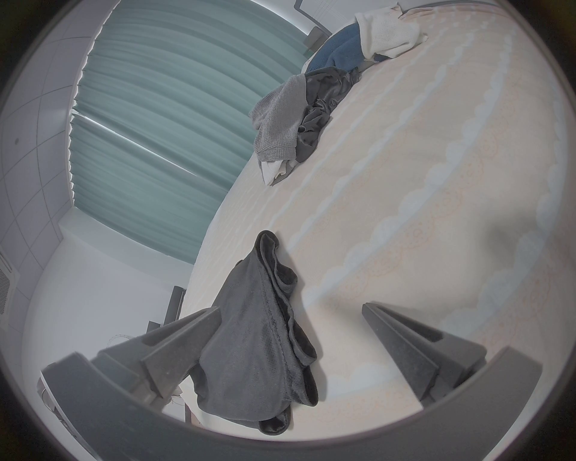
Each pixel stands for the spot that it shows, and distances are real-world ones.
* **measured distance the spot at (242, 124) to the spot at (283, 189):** 136.0 cm
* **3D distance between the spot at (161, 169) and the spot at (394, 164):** 201.7 cm
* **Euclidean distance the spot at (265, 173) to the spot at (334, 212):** 22.2 cm
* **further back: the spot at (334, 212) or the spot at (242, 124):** the spot at (242, 124)
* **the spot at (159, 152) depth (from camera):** 122.2 cm
